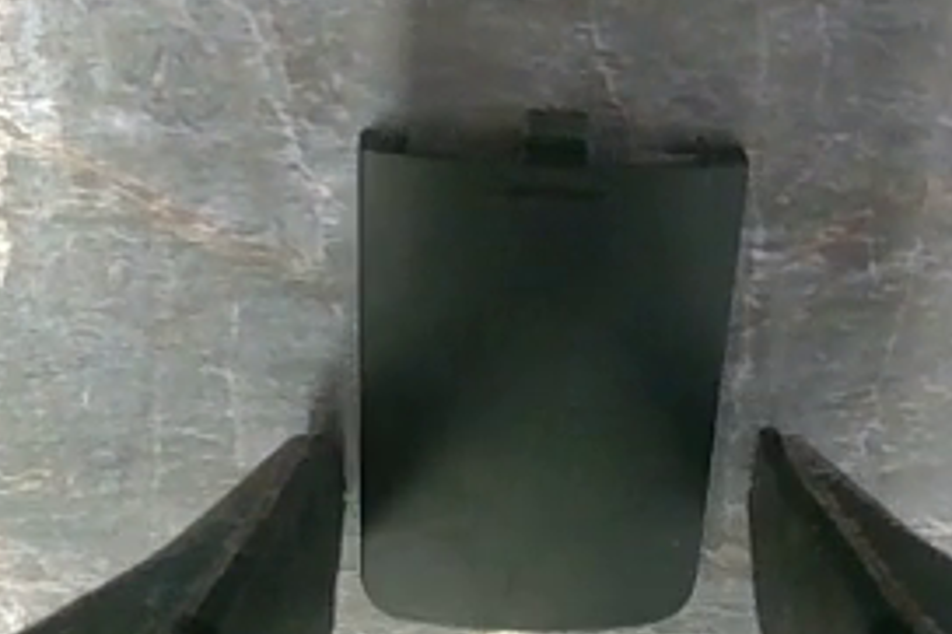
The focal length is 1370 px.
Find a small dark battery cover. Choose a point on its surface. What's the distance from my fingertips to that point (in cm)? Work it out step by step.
Where the fingertips would meet: at (540, 464), depth ≈ 14.9 cm
Small dark battery cover: at (551, 373), depth ≈ 14.0 cm
Ahead = object depth - fingertip depth = 14.0 - 14.9 = -0.9 cm
Right of the fingertips ≈ 0.1 cm
Down from the fingertips ≈ -1.0 cm
Total distance = sqrt(ahead^2 + right^2 + down^2) = sqrt((-0.9)^2 + 0.1^2 + (-1.0)^2) = 1.3 cm
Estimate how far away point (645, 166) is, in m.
0.133
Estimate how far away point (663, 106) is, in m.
0.135
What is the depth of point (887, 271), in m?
0.144
